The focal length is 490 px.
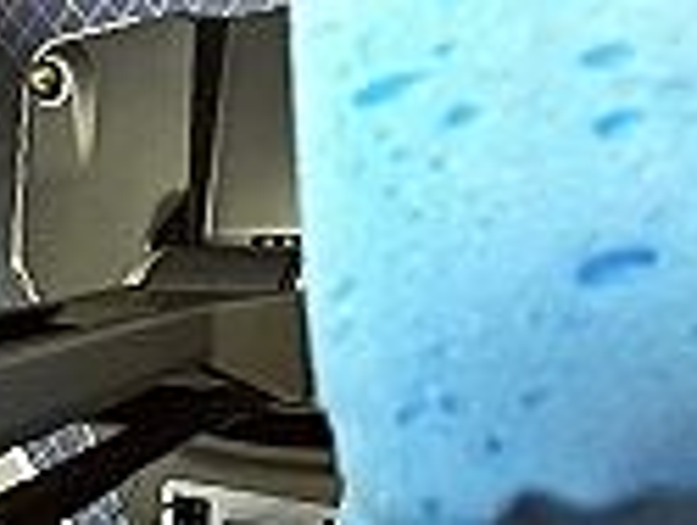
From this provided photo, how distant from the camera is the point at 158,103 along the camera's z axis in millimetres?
501

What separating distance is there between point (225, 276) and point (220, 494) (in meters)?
0.219

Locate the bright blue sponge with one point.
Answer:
(565,254)

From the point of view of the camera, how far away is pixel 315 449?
0.395 metres

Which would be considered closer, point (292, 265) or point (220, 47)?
point (292, 265)

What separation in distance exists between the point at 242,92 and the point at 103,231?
7.91 inches

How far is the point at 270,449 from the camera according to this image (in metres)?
0.406

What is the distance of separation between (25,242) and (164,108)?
0.724ft

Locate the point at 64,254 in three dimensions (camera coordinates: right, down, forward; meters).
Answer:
(-0.296, -0.009, 0.526)

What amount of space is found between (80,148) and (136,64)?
10.7 cm

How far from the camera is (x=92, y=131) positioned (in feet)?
1.735

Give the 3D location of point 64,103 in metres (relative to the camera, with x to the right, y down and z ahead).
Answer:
(-0.304, -0.170, 0.540)

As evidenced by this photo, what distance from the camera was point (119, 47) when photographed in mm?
525

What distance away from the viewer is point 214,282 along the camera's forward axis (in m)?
0.367

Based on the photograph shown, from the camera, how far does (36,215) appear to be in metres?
0.548

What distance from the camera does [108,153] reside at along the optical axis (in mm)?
517

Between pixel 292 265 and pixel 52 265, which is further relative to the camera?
pixel 52 265
